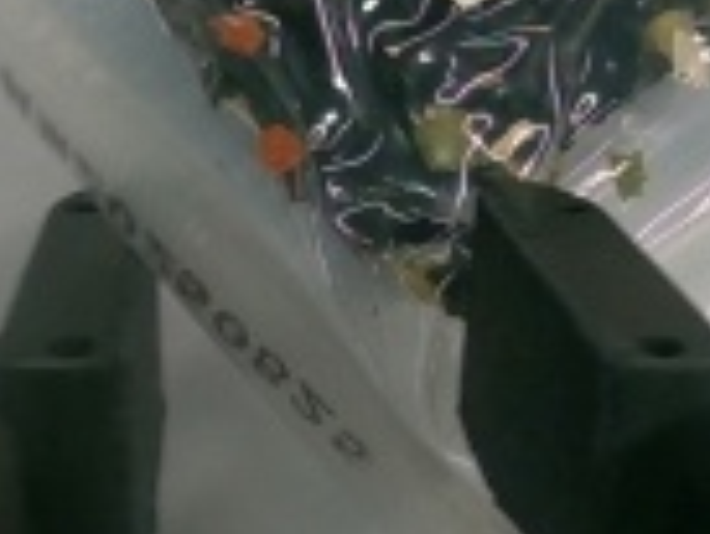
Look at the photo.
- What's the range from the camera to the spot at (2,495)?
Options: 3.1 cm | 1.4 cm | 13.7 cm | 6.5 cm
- 6.5 cm
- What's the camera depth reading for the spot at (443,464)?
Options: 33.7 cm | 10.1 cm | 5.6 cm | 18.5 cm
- 10.1 cm
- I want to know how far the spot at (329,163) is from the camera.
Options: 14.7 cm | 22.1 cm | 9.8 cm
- 9.8 cm
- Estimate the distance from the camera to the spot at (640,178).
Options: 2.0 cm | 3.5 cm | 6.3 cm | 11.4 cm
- 11.4 cm
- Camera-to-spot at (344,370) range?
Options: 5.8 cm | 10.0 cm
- 10.0 cm
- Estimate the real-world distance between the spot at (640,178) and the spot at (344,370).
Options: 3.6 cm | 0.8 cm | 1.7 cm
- 3.6 cm
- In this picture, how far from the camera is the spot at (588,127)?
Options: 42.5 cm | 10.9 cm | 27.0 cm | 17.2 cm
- 10.9 cm
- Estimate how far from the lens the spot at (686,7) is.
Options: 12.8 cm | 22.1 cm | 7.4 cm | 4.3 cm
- 12.8 cm
